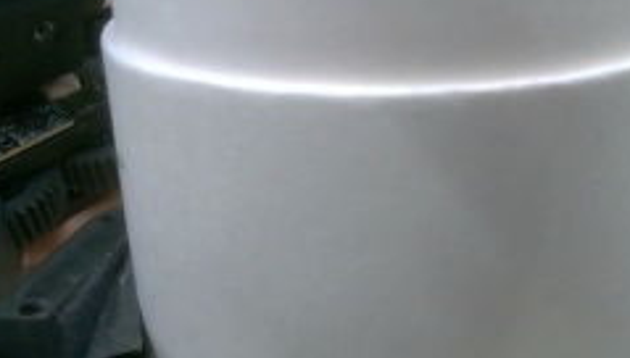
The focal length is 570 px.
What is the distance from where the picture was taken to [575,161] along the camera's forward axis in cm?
4.7

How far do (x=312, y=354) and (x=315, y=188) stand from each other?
0.017 m

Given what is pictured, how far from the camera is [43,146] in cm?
15.8

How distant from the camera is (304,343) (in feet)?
0.176

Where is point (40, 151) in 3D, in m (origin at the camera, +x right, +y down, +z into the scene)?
(-0.074, -0.007, 0.158)

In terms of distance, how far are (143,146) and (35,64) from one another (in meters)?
0.125

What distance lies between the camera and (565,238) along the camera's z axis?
0.050 m

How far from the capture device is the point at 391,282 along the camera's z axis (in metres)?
0.050

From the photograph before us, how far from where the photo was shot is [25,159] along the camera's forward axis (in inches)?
6.12

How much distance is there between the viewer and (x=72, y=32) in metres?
0.166

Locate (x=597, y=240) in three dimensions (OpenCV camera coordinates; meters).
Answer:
(0.026, 0.006, 0.051)

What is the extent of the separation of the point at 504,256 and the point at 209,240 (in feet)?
0.089

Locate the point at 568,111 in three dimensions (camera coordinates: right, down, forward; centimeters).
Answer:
(2.0, -0.5, 4.5)

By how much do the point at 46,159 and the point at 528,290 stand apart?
144mm

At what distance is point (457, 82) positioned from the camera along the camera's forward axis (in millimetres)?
44

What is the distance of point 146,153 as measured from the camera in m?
0.057
